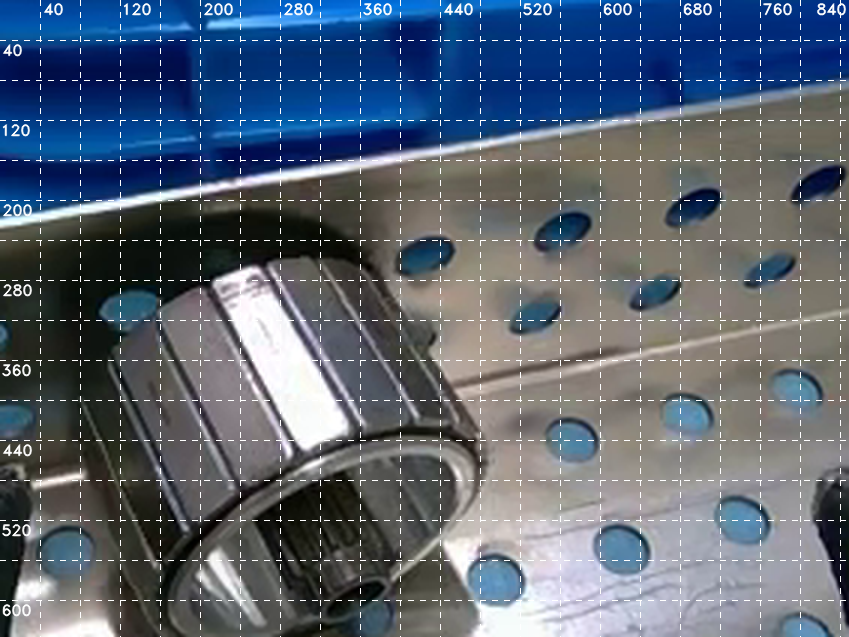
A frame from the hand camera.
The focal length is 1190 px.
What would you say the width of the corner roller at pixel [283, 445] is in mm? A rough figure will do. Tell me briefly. Looks like 32 mm.
